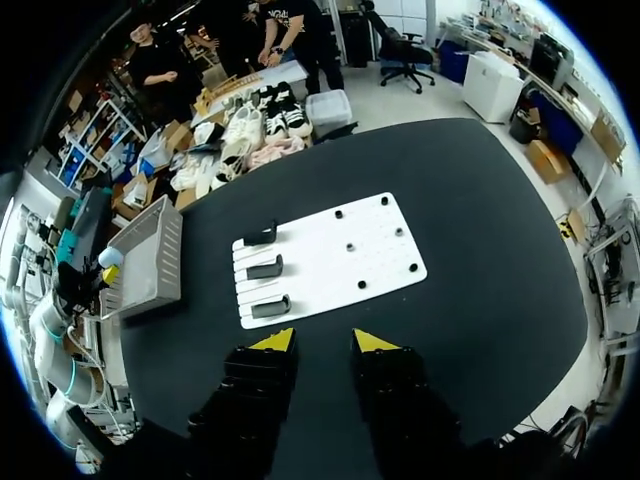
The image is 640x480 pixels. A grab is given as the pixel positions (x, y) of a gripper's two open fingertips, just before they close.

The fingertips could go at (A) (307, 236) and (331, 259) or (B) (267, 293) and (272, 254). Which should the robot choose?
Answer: B

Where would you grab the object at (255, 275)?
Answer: [[268, 260], [272, 285]]

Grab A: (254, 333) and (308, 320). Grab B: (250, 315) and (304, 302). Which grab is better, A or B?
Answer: B

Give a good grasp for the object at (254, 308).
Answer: [[273, 296], [279, 323]]

